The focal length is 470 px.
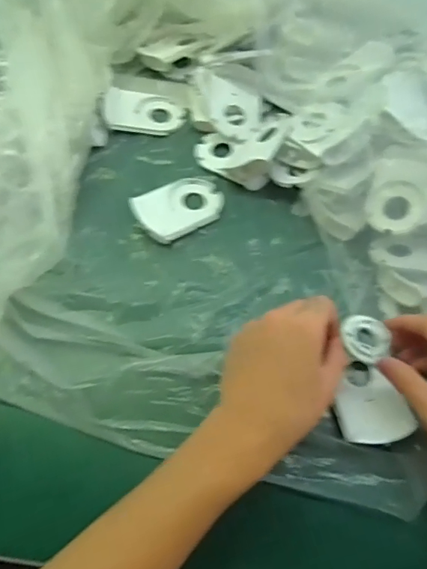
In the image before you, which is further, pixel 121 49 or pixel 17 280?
pixel 121 49

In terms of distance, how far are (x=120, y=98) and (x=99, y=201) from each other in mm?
137

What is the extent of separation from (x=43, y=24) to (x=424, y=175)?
1.302 feet

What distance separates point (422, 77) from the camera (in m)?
0.415

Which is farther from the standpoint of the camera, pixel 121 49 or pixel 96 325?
pixel 121 49

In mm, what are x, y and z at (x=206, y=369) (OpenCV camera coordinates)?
(-4, 67, 374)

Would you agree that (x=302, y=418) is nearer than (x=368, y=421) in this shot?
Yes

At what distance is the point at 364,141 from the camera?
0.397 metres

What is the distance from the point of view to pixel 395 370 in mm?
330

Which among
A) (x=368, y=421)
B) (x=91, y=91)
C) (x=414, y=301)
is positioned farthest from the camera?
(x=91, y=91)

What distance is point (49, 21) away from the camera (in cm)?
47.5

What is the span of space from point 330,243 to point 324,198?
0.052m

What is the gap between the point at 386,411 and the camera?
0.345 m

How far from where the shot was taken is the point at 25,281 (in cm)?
41.8

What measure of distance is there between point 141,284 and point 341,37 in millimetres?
357

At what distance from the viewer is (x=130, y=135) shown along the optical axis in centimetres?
52.3

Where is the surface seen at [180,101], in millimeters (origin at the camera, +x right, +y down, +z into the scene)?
(-36, -209, 536)

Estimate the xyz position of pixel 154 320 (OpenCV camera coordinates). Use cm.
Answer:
(-4.8, 3.0, 40.3)

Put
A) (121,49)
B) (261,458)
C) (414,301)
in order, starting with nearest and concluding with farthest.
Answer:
(261,458), (414,301), (121,49)

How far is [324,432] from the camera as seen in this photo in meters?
0.357

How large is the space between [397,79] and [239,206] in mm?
190

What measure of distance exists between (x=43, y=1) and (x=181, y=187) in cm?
22.4

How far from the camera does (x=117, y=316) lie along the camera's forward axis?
40.6cm
